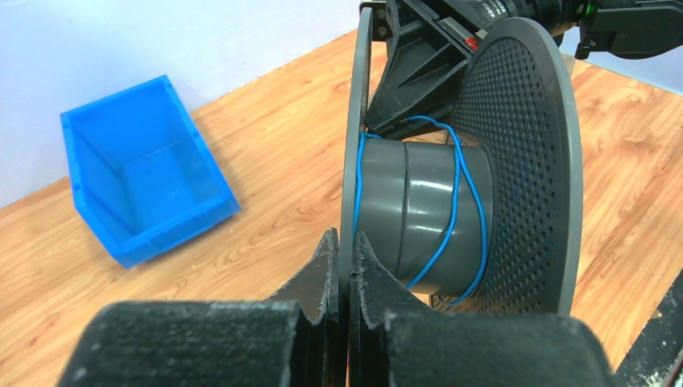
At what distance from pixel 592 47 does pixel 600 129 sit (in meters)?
0.344

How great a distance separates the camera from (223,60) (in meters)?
0.636

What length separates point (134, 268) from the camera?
446 mm

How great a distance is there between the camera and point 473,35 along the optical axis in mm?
231

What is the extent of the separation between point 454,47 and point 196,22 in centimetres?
50.4

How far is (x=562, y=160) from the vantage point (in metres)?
0.107

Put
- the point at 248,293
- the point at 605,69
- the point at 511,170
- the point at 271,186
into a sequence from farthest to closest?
the point at 605,69, the point at 271,186, the point at 248,293, the point at 511,170

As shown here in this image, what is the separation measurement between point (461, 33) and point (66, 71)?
1.806 feet

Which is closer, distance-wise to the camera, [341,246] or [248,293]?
[341,246]

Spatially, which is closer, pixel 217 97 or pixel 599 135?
pixel 599 135

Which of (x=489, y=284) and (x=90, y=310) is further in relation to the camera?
(x=90, y=310)

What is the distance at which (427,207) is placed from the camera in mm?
153

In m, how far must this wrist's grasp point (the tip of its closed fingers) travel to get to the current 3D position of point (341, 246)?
0.039

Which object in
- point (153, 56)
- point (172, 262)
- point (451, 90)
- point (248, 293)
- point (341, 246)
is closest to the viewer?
point (341, 246)

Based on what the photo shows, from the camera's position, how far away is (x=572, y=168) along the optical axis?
0.103m

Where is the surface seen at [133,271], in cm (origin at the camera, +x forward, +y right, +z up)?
(44.4, -27.5, -9.6)

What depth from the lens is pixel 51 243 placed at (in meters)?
0.482

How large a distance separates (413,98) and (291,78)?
1.672ft

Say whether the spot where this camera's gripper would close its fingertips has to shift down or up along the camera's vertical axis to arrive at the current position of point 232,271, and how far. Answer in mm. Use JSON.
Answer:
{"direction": "down", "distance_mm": 75}

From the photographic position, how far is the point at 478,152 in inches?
6.44

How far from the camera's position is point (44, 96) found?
49.3 centimetres

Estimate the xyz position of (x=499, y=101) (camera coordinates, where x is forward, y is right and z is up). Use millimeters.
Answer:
(153, 67, 42)

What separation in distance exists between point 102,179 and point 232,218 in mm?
179

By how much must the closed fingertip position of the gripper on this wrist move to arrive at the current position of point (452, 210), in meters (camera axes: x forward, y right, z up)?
(0.003, 0.047, 0.011)

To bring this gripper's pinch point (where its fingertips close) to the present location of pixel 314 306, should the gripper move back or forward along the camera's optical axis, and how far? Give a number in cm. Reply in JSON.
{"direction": "back", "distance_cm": 7.7}

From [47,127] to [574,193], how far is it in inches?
26.34

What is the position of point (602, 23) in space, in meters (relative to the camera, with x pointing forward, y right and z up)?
(0.242, 0.179, 0.122)
